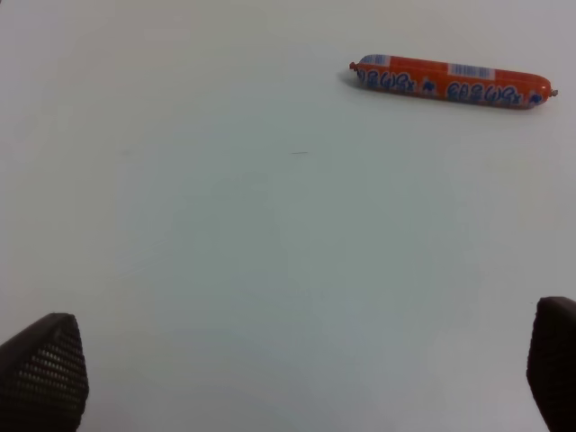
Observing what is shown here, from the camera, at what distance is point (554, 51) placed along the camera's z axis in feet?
1.722

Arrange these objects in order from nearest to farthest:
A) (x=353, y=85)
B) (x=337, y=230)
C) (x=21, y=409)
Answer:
(x=21, y=409) → (x=337, y=230) → (x=353, y=85)

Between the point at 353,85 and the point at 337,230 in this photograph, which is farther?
the point at 353,85

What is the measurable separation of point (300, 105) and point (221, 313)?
20.4 cm

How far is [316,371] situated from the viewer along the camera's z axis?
0.357 m

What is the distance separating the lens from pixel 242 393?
34.9cm

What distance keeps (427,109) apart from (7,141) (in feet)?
1.171

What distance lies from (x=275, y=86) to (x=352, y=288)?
0.209m

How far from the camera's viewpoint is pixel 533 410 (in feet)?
1.135

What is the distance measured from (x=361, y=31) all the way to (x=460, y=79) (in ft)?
0.407

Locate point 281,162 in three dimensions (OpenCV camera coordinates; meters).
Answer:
(-0.008, -0.045, 0.451)

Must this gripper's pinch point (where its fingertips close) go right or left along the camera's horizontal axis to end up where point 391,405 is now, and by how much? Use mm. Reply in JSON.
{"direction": "right", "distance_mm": 60}

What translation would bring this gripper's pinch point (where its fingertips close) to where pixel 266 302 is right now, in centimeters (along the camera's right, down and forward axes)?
(-2.0, 3.2, 26.3)

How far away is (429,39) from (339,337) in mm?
318

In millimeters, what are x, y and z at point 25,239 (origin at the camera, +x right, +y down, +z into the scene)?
(-195, 17, 408)

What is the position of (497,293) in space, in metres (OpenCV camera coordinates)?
(0.145, 0.054, 0.388)

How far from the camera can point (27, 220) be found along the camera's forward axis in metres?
0.417

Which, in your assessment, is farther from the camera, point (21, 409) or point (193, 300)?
point (193, 300)

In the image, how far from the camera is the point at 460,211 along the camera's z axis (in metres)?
0.426

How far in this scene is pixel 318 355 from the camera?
1.192 feet

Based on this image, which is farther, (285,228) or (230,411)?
(285,228)

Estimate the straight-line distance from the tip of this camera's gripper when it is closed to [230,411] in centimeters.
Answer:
24.5

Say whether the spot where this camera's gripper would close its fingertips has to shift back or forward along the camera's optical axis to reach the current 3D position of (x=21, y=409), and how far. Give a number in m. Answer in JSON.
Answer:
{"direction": "back", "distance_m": 0.025}

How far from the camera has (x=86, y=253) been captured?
0.403 m

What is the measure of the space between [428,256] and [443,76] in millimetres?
162

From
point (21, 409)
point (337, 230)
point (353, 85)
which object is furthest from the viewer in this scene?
point (353, 85)

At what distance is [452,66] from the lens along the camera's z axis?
0.470 metres
